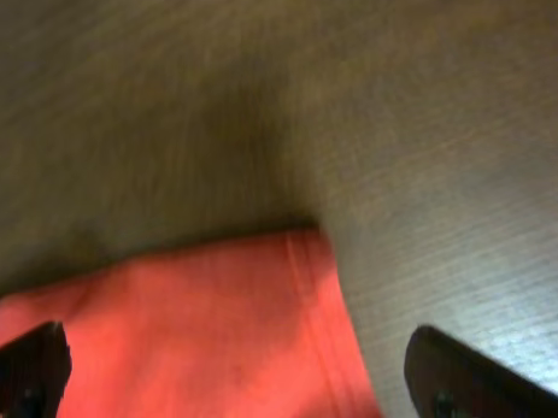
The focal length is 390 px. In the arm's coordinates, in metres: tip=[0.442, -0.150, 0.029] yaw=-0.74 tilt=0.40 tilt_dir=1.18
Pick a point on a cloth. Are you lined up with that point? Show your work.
Cloth: pixel (207, 327)
Spot straight below the gripper: (254, 293)
Gap right in the image ≈ -0.017 m
Gap up in the image ≈ -0.014 m
Image right, in the arm's axes = (cos(yaw), sin(yaw)) = (cos(-0.74), sin(-0.74)) = (0.738, -0.674)
Image up, in the arm's axes = (-sin(yaw), cos(yaw)) = (0.674, 0.738)
Move = gap right * image right + gap up * image up = -0.017 * (0.738, -0.674) + (-0.014) * (0.674, 0.738) = (-0.022, 0.001) m
New position = tip + move = (0.442, -0.150) + (-0.022, 0.001) = (0.420, -0.149) m
Distance to move = sqrt((-0.022)^2 + 0.001^2) = 0.022 m
Lined up (within 0.02 m)? 0.022 >= 0.02, so no
